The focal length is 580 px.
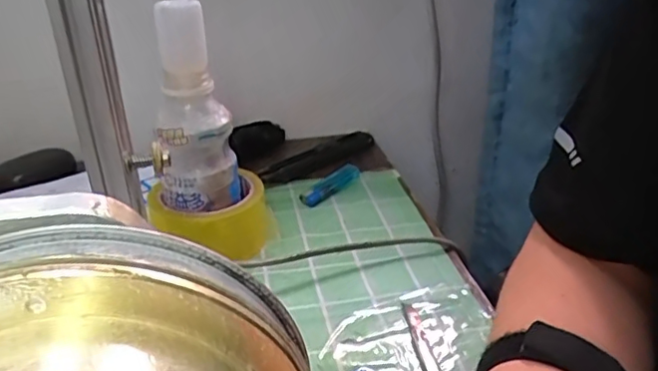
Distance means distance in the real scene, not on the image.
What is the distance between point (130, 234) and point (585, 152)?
0.250m

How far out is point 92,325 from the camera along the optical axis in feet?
0.452

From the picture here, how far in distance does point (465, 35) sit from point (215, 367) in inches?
24.52

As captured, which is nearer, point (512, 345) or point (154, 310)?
point (154, 310)

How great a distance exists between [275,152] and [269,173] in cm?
6.2

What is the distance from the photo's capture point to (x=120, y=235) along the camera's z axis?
148 mm

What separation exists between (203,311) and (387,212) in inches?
16.55

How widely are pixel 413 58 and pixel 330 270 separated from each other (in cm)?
31.4

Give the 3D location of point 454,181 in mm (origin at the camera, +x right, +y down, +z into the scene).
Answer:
(167, -6, 779)

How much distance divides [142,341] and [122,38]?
0.476 m

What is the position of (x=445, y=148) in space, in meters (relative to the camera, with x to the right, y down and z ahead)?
(0.148, -0.048, 0.742)

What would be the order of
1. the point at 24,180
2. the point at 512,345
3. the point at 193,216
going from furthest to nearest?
the point at 24,180, the point at 193,216, the point at 512,345

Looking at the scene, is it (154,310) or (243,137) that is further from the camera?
(243,137)

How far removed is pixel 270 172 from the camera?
600 millimetres

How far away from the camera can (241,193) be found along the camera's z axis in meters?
0.490

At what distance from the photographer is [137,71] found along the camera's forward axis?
2.204 feet

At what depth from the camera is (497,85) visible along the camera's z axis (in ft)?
2.187

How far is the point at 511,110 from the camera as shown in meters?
0.663

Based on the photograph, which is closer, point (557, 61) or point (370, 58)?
point (557, 61)

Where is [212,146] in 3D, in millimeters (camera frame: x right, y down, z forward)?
(-90, -31, 453)

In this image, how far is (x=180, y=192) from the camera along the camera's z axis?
466 mm

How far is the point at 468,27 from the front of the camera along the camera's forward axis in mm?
694

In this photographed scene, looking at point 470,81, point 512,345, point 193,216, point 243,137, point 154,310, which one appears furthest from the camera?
point 470,81
